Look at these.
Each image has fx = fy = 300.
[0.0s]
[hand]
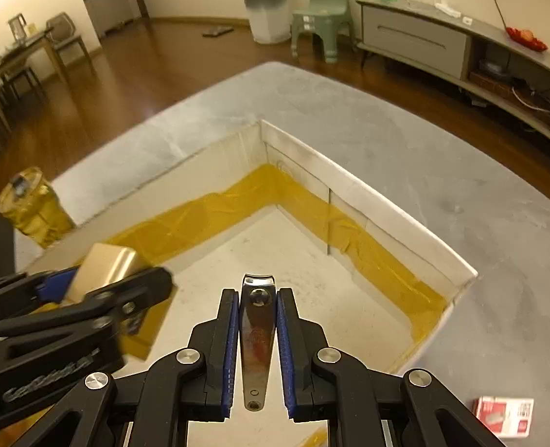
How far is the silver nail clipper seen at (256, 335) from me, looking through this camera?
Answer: 103 mm
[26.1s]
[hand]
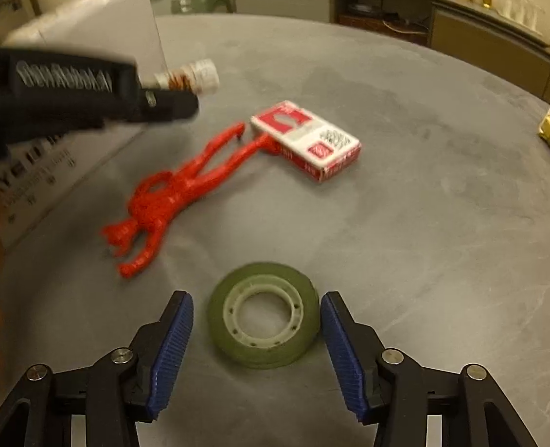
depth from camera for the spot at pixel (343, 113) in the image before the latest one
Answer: 467 mm
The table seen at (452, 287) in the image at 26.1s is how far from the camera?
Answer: 129 mm
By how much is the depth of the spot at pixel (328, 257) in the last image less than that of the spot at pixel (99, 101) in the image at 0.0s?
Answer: 1732 mm
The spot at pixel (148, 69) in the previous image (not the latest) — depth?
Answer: 2114 mm
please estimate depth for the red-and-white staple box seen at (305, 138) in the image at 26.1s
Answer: 178 mm
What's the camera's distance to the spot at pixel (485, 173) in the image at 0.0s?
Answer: 348 mm
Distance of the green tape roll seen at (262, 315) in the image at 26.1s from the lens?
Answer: 127 mm
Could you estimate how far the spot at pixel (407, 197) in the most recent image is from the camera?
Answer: 165 mm
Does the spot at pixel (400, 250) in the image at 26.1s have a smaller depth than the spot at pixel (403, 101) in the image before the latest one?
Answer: yes
